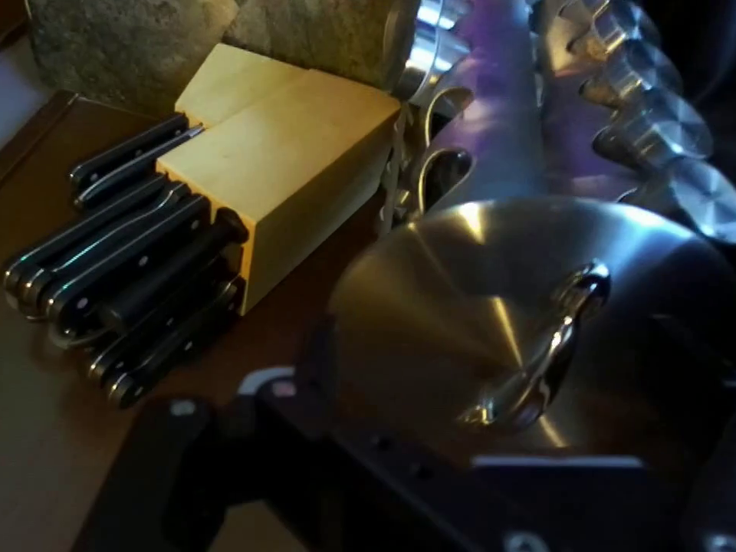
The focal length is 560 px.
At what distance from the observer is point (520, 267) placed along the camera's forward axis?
213mm

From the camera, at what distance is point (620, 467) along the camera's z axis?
0.311 ft

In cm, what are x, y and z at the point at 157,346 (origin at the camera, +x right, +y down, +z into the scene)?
(-13.8, 4.6, 37.2)

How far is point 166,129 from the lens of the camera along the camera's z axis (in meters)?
0.435

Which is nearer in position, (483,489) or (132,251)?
(483,489)

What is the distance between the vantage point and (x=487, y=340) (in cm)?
24.0

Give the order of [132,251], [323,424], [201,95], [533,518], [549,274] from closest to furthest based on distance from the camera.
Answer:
[533,518]
[323,424]
[549,274]
[132,251]
[201,95]

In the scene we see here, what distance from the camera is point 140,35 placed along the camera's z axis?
552mm

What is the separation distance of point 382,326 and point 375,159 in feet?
1.081

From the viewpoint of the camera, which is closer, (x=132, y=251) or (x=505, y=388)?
(x=505, y=388)

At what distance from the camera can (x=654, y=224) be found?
197 millimetres

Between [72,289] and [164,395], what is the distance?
118 millimetres

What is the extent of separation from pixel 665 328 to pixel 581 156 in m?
0.164

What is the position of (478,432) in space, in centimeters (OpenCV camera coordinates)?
(5.3, 7.5, 26.8)

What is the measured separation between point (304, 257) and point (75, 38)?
31.9 cm

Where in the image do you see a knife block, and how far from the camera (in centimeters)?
(293, 146), 45.1 centimeters

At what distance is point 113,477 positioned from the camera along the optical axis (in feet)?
0.296

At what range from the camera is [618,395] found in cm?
24.3
